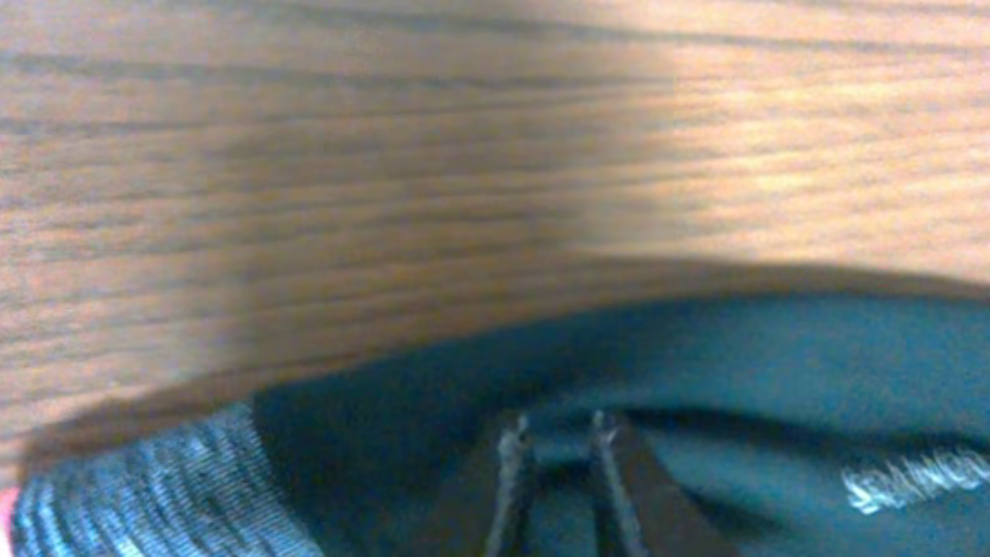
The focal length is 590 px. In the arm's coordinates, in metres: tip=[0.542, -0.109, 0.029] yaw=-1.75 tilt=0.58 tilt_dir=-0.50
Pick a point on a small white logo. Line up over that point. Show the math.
Small white logo: at (898, 485)
Spot straight below the gripper: (525, 401)
Error right in the image ≈ 0.092 m
Error up in the image ≈ -0.023 m
Image right, in the arm's axes = (cos(yaw), sin(yaw)) = (cos(-1.75), sin(-1.75)) = (-0.178, -0.984)
Image up, in the arm's axes = (-sin(yaw), cos(yaw)) = (0.984, -0.178)
Move = error right × image right + error up × image up = 0.092 × (-0.178, -0.984) + (-0.023) × (0.984, -0.178) = (-0.039, -0.086) m
Target = tip + move = (0.542, -0.109) + (-0.039, -0.086) = (0.503, -0.195) m
Length of the move = √((-0.039)² + (-0.086)²) = 0.094 m
Lined up already (within 0.02 m)? 0.094 ≥ 0.02, so no
